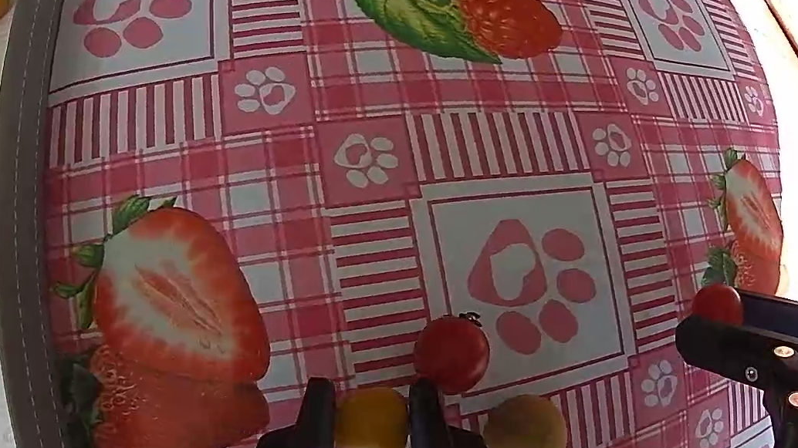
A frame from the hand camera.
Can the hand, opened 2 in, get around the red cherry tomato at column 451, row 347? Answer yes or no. Yes
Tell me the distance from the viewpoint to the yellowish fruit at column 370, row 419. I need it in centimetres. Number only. 11.6
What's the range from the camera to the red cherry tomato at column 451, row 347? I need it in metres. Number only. 0.129
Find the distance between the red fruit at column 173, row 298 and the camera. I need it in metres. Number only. 0.132
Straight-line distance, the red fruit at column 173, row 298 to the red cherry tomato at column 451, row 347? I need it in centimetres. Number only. 8.2
